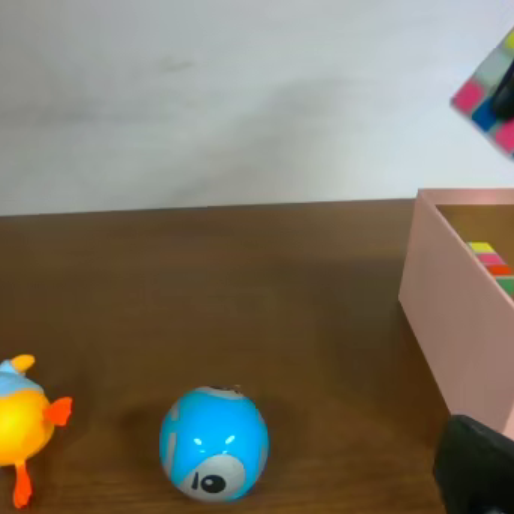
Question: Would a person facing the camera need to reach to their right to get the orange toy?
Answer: yes

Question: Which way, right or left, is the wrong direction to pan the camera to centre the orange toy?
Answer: right

